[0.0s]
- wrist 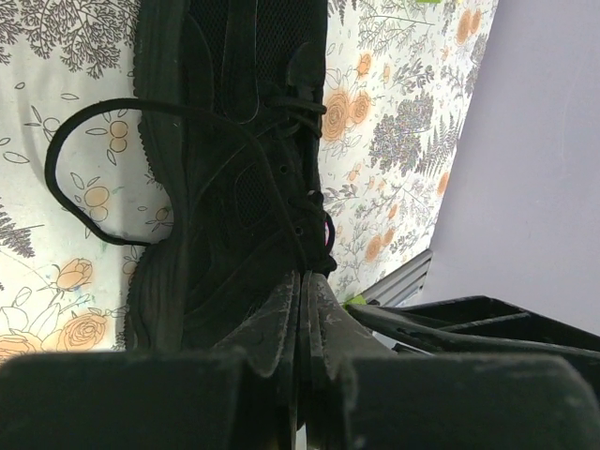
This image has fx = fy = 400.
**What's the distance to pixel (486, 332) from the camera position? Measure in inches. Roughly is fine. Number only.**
6

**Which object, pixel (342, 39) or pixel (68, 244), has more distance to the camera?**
pixel (342, 39)

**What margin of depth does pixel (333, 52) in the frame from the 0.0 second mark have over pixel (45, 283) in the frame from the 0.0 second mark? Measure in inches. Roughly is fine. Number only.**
5

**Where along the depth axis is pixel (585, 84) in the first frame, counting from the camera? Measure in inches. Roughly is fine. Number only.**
22

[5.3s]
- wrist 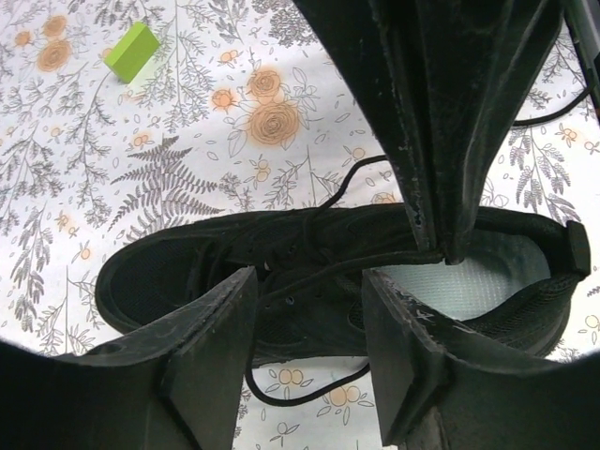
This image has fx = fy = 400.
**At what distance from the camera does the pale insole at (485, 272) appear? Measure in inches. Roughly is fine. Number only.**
8

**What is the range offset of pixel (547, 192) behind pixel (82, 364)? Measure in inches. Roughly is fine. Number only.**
9

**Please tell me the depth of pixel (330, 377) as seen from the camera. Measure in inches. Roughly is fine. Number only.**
10

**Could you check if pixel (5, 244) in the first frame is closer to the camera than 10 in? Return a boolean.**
True

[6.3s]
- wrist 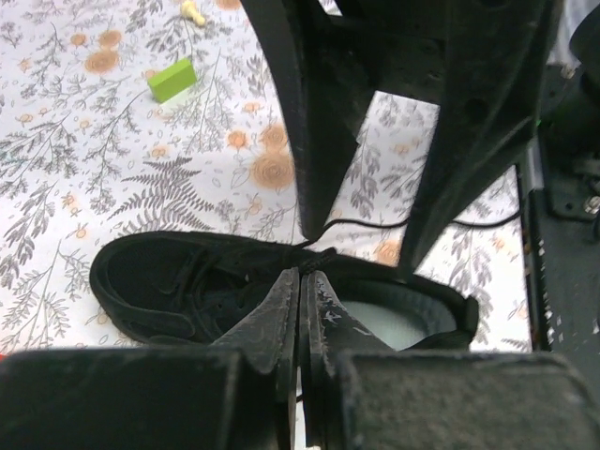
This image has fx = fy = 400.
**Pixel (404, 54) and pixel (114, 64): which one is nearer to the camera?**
pixel (404, 54)

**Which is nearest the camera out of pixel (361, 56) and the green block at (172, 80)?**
pixel (361, 56)

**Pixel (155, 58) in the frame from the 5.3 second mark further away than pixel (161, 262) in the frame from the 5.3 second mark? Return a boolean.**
True

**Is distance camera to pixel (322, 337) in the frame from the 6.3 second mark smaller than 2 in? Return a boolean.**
False

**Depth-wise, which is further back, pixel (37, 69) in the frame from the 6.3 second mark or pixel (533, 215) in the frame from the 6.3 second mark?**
pixel (37, 69) in the frame from the 6.3 second mark

